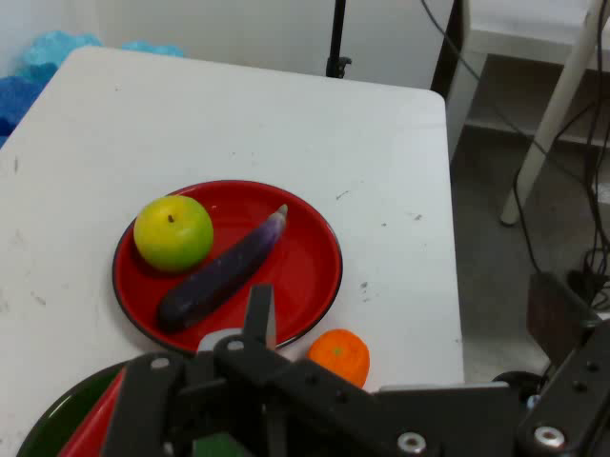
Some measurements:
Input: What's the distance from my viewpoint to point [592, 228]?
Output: About 152.4 centimetres from the camera.
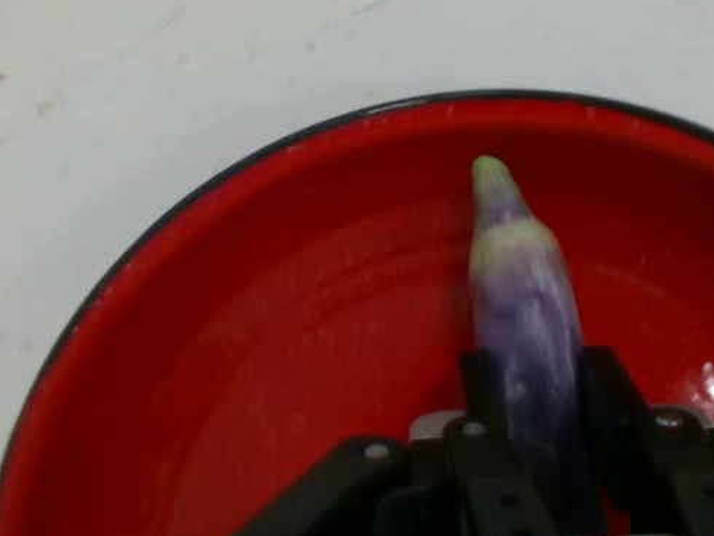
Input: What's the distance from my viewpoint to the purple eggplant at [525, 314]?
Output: About 19.1 centimetres from the camera.
